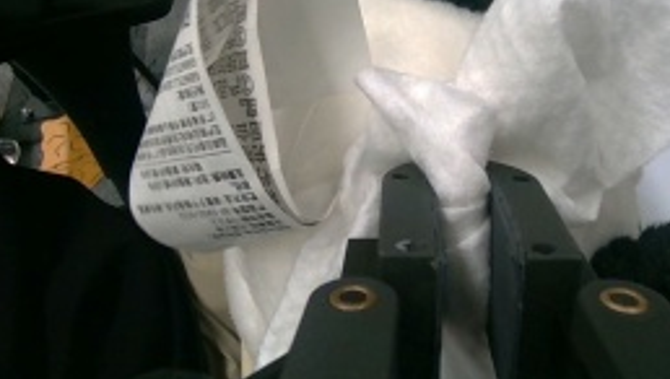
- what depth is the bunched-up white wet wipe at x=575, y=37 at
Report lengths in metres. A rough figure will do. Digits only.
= 0.10
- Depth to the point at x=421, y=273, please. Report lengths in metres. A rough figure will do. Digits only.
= 0.08
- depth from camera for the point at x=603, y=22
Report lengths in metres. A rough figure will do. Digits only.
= 0.10
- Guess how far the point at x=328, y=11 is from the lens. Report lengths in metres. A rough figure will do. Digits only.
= 0.13
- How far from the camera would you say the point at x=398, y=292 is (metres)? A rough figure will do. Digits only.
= 0.08
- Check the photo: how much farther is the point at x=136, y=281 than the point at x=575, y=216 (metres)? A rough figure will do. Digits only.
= 0.31
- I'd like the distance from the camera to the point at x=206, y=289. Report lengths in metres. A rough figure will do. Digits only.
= 0.45
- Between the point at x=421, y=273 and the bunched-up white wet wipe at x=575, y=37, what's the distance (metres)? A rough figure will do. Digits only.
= 0.05
